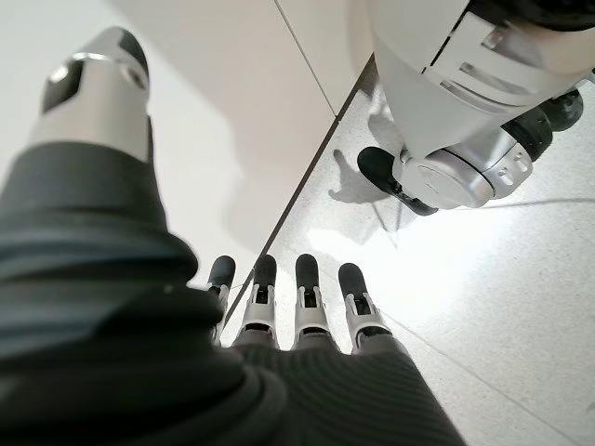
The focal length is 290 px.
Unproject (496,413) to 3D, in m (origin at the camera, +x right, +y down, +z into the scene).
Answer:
(0.413, 0.393, 0.564)

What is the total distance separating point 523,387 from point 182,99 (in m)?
0.748

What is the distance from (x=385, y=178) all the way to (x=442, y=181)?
0.296 meters

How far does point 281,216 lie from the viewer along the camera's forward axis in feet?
2.089

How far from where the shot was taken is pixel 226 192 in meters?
0.415

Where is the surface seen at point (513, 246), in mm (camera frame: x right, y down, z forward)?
(449, 79, 570)

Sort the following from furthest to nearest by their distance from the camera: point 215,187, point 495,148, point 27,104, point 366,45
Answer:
point 366,45
point 215,187
point 495,148
point 27,104

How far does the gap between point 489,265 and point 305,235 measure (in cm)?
36.1

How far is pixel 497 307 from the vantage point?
1.883ft

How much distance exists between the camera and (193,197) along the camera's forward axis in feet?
1.189

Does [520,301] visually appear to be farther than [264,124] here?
Yes

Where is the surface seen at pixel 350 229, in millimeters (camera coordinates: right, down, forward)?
(164, 52, 650)

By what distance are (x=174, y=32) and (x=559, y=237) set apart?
703mm

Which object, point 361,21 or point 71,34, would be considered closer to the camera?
point 71,34

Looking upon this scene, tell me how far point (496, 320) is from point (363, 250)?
0.885ft

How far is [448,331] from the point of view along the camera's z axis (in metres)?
0.597

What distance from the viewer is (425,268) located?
2.010 ft

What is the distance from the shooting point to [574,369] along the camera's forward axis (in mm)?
528

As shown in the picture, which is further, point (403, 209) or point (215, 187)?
point (403, 209)

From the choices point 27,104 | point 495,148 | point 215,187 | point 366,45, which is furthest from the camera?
point 366,45

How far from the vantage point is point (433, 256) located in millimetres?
609

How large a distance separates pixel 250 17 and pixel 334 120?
1.208ft

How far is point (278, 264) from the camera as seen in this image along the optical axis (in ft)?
2.254
